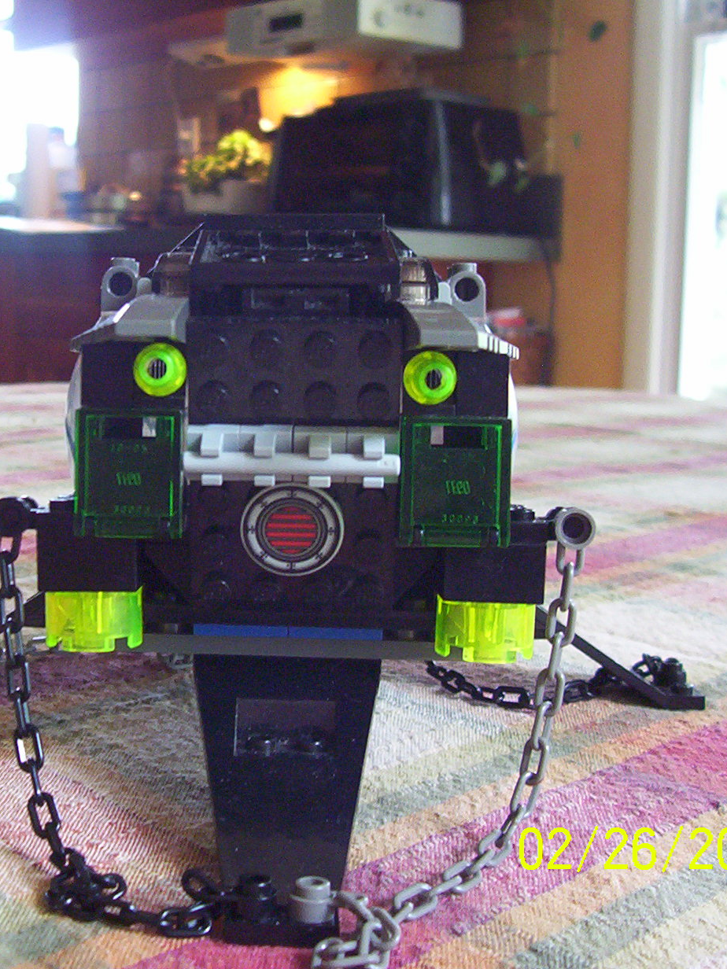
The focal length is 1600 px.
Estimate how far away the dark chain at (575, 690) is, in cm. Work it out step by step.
Edges: (442, 686), (686, 677)
Actual span ~ 5.3 cm
Span in pixels = sqrt((686 - 442)**2 + (686 - 677)**2) = 244 px
Depth = focal length * actual span / span in pixels = 1600 * 5.3 / 244 = 34.8 cm
